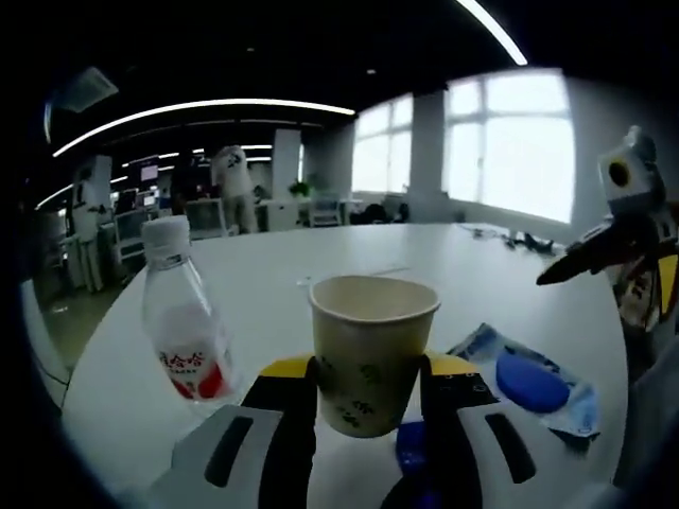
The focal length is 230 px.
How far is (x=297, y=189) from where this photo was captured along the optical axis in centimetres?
344.6

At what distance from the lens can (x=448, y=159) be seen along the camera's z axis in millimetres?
2531

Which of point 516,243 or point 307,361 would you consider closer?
point 307,361

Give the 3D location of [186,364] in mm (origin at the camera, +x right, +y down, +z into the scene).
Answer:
(-102, 60, 90)

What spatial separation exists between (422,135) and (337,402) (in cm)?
335.2

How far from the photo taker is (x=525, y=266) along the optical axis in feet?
2.068

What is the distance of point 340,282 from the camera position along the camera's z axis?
0.406ft

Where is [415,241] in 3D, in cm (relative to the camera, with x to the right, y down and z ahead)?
(21.1, -7.9, 88.1)

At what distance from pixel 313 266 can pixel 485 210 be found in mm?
2344

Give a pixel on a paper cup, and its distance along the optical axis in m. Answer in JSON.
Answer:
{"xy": [371, 350], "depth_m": 0.080}

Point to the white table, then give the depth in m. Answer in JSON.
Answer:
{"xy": [319, 265], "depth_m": 0.557}

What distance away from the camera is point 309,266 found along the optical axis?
21.53 inches

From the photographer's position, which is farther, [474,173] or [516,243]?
[474,173]

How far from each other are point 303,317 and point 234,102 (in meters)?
4.046

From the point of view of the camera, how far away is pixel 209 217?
1.735 metres

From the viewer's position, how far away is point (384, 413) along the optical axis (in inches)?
3.70

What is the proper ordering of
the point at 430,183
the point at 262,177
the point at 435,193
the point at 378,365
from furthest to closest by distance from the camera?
1. the point at 262,177
2. the point at 430,183
3. the point at 435,193
4. the point at 378,365

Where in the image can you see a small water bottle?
(185,329)

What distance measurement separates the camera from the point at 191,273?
0.104m

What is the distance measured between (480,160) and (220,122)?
4926 mm
